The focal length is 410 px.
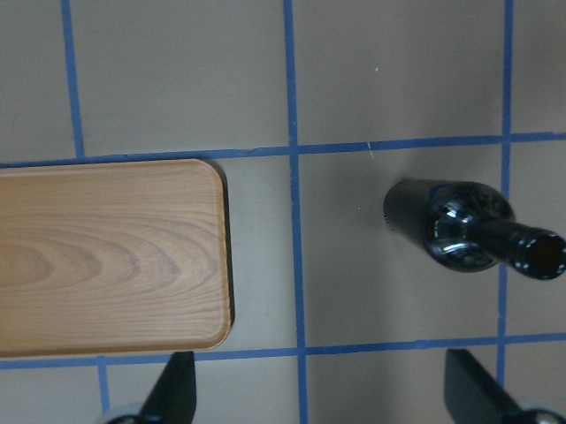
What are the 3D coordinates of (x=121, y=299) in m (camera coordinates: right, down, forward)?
(-0.196, 0.105, 0.486)

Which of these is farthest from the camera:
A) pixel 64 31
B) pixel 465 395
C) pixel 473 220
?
pixel 64 31

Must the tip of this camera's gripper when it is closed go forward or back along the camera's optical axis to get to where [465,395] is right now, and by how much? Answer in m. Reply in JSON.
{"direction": "back", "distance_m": 0.030}

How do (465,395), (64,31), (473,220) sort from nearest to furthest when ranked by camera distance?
(465,395), (473,220), (64,31)

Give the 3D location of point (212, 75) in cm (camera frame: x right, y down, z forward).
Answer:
(-8.3, -15.2, 45.7)

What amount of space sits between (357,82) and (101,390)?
479 mm

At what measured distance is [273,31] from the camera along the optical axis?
45.1 centimetres

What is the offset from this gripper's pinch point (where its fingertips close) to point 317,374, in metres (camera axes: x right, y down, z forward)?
(0.025, 0.141, 0.339)

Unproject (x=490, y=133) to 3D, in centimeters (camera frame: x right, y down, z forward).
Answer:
(23.2, -8.8, 46.6)

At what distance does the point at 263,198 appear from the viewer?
0.47 meters

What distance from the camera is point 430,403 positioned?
50.5 centimetres

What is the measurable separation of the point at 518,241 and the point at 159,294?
0.39 metres

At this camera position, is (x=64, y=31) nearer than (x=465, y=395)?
No

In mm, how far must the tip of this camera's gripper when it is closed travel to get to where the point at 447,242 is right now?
190

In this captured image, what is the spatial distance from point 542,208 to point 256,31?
0.39 meters

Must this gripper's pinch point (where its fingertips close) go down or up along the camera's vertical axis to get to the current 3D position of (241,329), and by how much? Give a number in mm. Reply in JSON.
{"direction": "down", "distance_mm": 83}

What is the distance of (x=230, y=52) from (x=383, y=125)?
0.19m

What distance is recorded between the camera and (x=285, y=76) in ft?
1.50

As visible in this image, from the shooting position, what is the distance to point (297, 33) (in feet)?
1.48

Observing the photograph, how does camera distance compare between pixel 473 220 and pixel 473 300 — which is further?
pixel 473 300

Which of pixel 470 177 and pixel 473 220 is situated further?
pixel 470 177

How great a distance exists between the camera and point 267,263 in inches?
19.00

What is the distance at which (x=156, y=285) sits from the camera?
483mm

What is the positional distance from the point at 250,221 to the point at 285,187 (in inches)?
2.21

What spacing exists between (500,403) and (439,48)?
1.408ft

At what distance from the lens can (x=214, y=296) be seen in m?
0.48

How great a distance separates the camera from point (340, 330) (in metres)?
0.49
